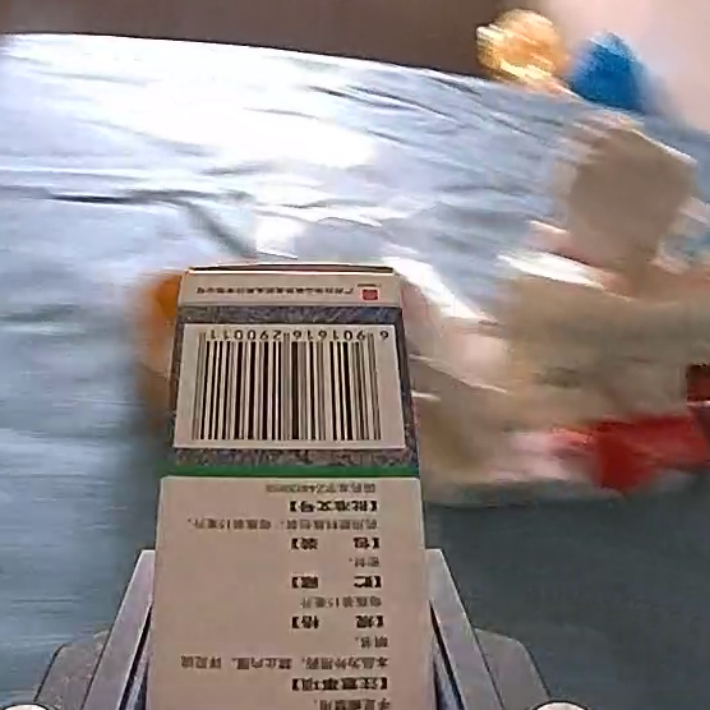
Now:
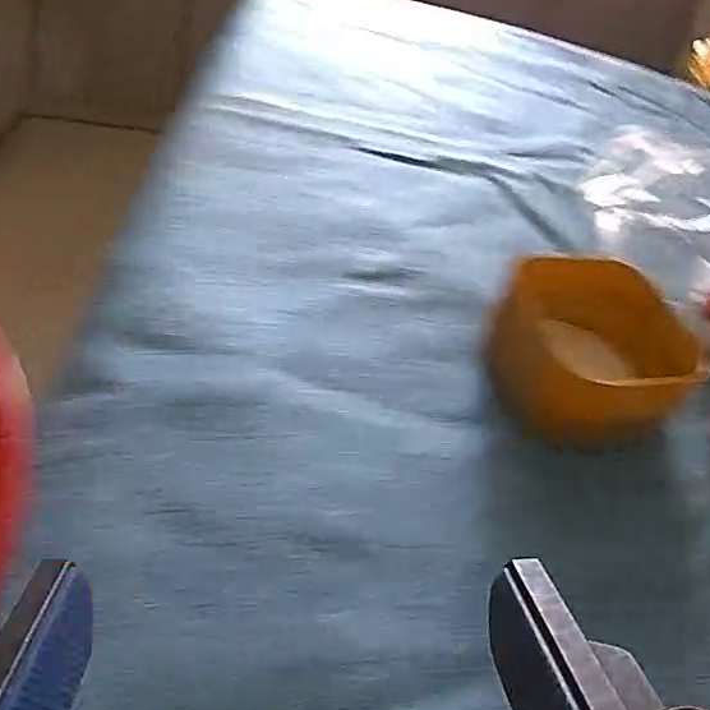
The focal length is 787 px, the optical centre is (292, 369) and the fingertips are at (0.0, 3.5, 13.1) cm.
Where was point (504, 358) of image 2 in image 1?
[151, 372]
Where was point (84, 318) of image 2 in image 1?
out of view
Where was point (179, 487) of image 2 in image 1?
out of view
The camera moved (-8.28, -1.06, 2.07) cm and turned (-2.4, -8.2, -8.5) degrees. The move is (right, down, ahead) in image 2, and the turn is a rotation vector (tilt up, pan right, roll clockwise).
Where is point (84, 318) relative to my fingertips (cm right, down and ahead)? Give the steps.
In image 1: out of view, so can't triangulate
Depth by eye ~ 24.1 cm
Right of the camera = (x - centre x) * depth / focal length = (84 - 292) * 24.1 / 787 = -6.4 cm
Down from the camera = (y - centre y) * depth / focal length = (318 - 369) * 24.1 / 787 = -1.6 cm
From the fingertips = (right, down, depth) - fingertips = (-6.4, -1.6, 24.1) - (0.0, 3.5, 13.1) = (-6.4, -5.1, 11.0) cm
If I closed now, would that point be between the fingertips? no
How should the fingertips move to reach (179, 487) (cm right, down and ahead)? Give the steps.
In image 1: out of view, so can't triangulate
Depth by eye ~ 20.1 cm
Right of the camera = (x - centre x) * depth / focal length = (179 - 292) * 20.1 / 787 = -2.9 cm
Down from the camera = (y - centre y) * depth / focal length = (487 - 369) * 20.1 / 787 = 3.0 cm
From the fingertips = (right, down, depth) - fingertips = (-2.9, 3.0, 20.1) - (0.0, 3.5, 13.1) = (-2.9, -0.5, 7.0) cm
If I closed now, would that point be between the fingertips? no
